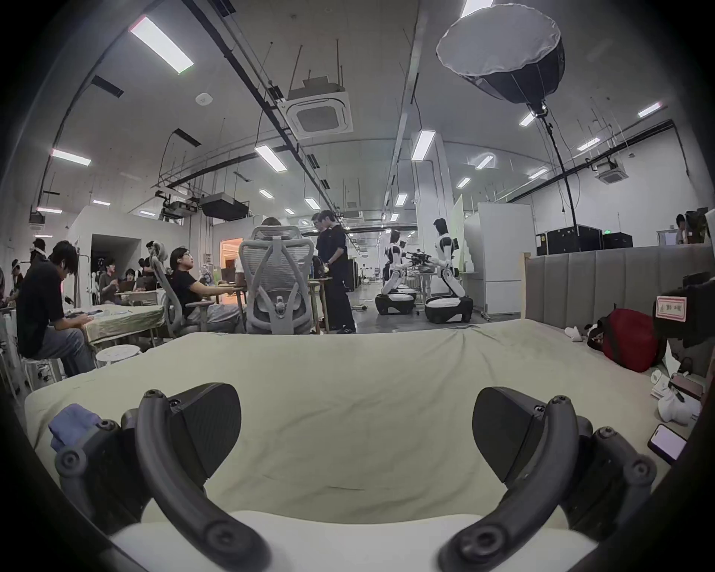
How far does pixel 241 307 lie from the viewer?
141.1 centimetres

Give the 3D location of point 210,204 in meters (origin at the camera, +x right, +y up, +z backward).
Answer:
(-4.474, 2.499, -5.137)

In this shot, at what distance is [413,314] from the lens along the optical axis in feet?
11.992

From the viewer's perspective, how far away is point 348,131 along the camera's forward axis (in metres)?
2.986

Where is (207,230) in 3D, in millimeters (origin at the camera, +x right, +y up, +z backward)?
(-5312, 1998, -6130)

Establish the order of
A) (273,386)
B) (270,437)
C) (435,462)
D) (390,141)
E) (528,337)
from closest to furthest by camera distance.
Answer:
(435,462), (270,437), (273,386), (528,337), (390,141)

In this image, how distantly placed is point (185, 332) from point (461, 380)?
1.815m

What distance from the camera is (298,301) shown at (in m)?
1.407

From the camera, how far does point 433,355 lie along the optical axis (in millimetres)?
674

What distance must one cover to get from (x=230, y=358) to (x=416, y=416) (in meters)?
0.691

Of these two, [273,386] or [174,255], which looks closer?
[273,386]

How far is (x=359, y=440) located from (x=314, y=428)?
0.308 ft

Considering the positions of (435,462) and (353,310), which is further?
(353,310)

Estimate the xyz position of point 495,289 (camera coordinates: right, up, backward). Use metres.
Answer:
(2.051, -0.037, -2.757)

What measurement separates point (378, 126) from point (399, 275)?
13.890 feet

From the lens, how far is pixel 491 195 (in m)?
6.095

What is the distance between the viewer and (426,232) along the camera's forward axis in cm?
564.3

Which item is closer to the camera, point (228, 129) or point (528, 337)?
point (528, 337)

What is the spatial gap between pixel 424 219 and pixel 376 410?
235.43 inches

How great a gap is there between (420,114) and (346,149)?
2.561 m

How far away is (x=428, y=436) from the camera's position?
0.301 meters

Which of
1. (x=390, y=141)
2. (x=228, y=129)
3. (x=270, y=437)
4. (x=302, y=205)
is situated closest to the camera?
(x=270, y=437)

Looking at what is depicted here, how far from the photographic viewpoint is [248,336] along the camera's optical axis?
100.7 centimetres
